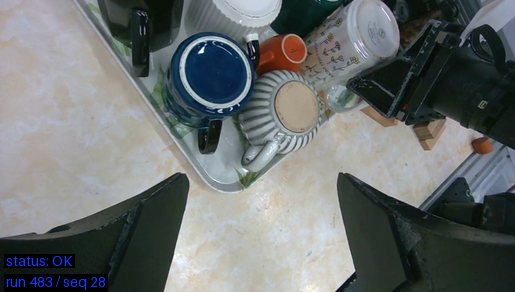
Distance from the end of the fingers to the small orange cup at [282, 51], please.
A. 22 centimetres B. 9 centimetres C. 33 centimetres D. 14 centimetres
A
